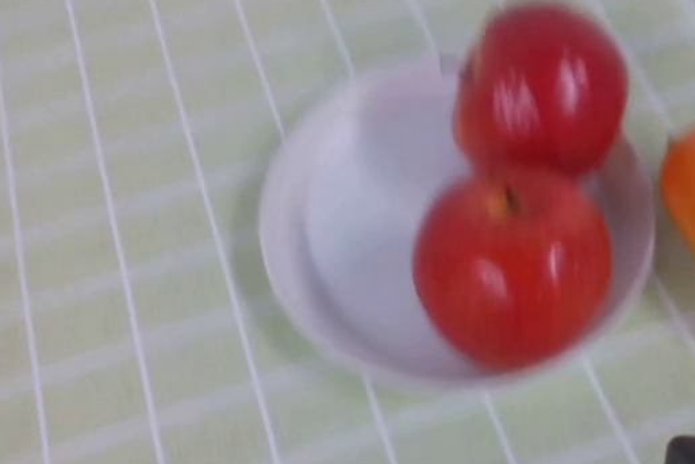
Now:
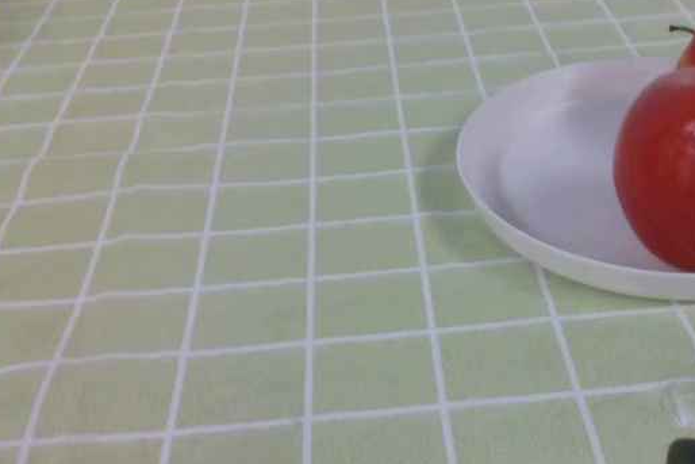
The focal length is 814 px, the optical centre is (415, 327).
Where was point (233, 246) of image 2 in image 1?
[65, 385]
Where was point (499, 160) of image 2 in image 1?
[305, 219]
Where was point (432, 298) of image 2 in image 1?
[269, 421]
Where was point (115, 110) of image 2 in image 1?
out of view
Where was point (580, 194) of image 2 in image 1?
[388, 255]
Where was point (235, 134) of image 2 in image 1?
[25, 214]
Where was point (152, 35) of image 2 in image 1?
out of view
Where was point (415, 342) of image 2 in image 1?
out of view
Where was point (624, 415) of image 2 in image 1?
out of view
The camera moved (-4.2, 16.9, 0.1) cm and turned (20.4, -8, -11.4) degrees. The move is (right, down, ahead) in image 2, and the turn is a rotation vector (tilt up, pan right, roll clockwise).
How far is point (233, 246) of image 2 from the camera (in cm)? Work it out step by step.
Match in image 1: (65, 385)
Lens distortion: small
Corrected for the turn = (65, 385) rotated by (-20.4, 8, 11.4) degrees = (138, 620)
Disparity in y = 620 − 246 = 374 px
Pixels from centre = 620 − 327 = 293 px
Depth = (focal length × move down − pixels from centre × move ahead) / disparity = (814 × 16.9 − 293 × 0.1) / 374 = (13756.6 − 29.3) / 374 = 13727.3 / 374 = 36.7 cm
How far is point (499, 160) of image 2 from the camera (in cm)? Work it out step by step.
Match in image 1: (305, 219)
Lens distortion: small
Corrected for the turn = (305, 219) rotated by (-20.4, 8, 11.4) degrees = (413, 502)
Disparity in y = 502 − 160 = 342 px
Pixels from centre = 502 − 327 = 175 px
Depth = (focal length × move down − pixels from centre × move ahead) / disparity = (814 × 16.9 − 175 × 0.1) / 342 = (13756.6 − 17.5) / 342 = 13739.1 / 342 = 40.2 cm
